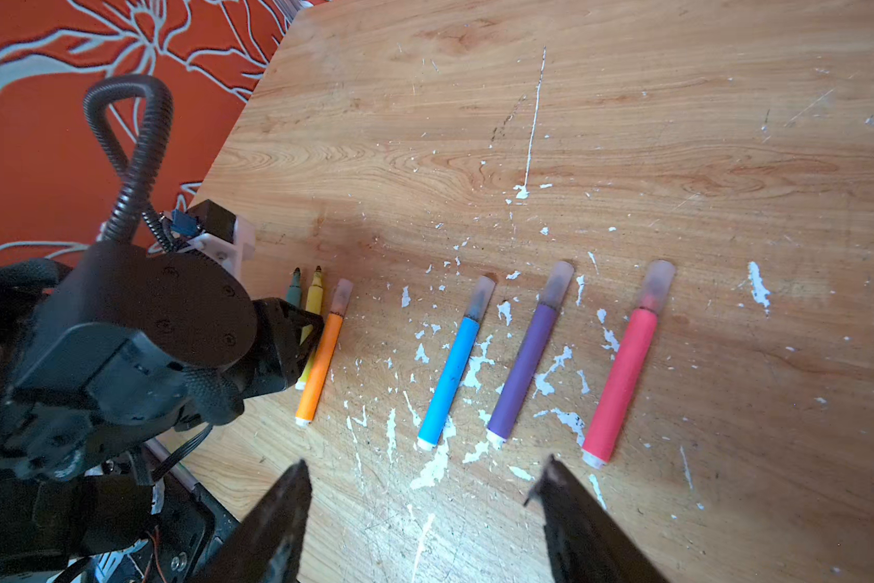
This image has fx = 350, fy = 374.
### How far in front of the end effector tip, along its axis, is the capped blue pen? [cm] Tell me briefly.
Something like 15.3 cm.

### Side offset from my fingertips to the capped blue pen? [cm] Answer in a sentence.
I'd say 2.3 cm right.

